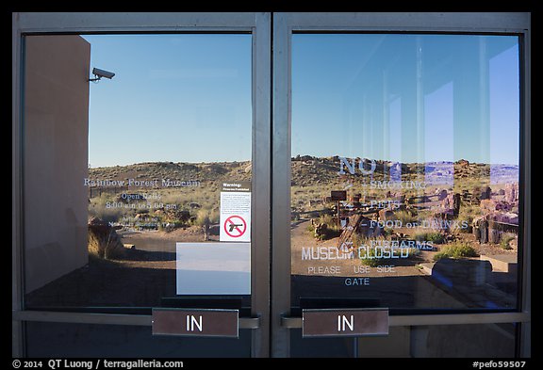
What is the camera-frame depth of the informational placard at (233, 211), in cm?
244.7
